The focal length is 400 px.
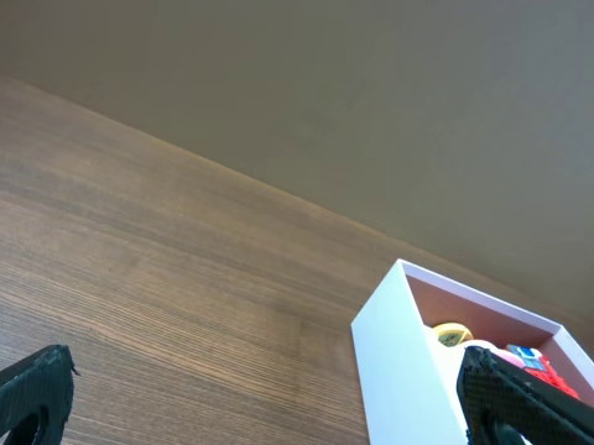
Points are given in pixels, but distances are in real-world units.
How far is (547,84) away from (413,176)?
7.97 inches

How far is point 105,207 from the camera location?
398 millimetres

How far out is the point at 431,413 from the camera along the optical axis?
9.86 inches

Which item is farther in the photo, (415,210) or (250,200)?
(415,210)

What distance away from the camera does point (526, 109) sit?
0.566 meters

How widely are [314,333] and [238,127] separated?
0.331 meters

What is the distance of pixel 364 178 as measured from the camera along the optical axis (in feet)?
2.028

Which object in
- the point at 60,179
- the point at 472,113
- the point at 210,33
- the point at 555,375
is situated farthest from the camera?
the point at 472,113

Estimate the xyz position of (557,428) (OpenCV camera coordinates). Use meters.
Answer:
(0.042, 0.033, 0.067)

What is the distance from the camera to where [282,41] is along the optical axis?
52.6cm

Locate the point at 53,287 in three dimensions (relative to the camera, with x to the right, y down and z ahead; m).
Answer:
(-0.184, 0.049, 0.290)

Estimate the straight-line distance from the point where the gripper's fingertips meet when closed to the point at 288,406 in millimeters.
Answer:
230

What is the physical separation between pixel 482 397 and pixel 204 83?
21.44 inches

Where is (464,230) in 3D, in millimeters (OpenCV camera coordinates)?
(266, 13, 660)

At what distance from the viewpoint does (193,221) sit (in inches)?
17.59

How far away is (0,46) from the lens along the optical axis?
527 mm

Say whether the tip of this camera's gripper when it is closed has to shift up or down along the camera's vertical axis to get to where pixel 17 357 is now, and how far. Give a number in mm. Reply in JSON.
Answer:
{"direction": "down", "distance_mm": 50}

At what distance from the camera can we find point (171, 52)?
0.532 meters

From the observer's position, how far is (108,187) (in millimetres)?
428

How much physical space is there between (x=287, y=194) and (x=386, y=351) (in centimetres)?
34.1

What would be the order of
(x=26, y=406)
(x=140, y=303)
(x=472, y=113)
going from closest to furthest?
(x=26, y=406) < (x=140, y=303) < (x=472, y=113)

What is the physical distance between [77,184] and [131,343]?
0.694 ft

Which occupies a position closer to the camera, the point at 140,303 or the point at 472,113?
the point at 140,303

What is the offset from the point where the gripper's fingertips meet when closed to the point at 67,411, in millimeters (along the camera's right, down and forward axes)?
(-46, 10, -5)

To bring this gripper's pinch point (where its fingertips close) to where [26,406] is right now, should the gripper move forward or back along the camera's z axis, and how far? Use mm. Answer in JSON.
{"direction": "back", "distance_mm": 21}

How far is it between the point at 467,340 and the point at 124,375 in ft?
1.043
